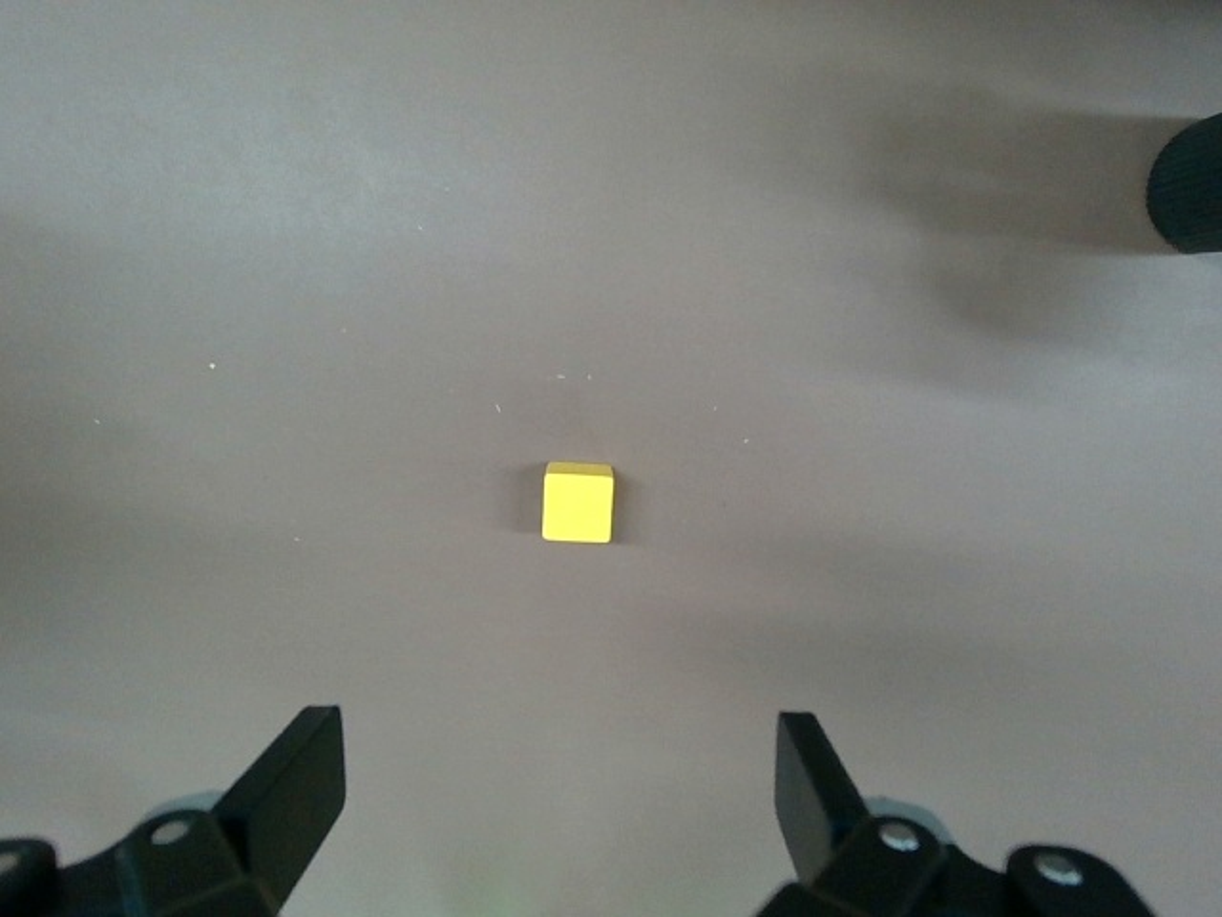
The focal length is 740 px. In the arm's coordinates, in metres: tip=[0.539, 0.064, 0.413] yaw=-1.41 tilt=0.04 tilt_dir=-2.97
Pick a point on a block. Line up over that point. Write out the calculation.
Block: pixel (579, 491)
Going straight down, the gripper lands at: (596, 457)
Error right in the image ~ -0.012 m
Error up in the image ~ -0.018 m
Image right, in the arm's axes = (cos(yaw), sin(yaw)) = (cos(-1.41), sin(-1.41)) = (0.160, -0.987)
Image up, in the arm's axes = (-sin(yaw), cos(yaw)) = (0.987, 0.160)
Move = error right * image right + error up * image up = -0.012 * (0.160, -0.987) + (-0.018) * (0.987, 0.160) = (-0.020, 0.009) m
Goal = tip + move = (0.539, 0.064) + (-0.020, 0.009) = (0.519, 0.073) m
Distance to move = sqrt((-0.020)**2 + 0.009**2) = 0.022 m
Already lined up (within 0.02 m)? 0.022 >= 0.02, so no
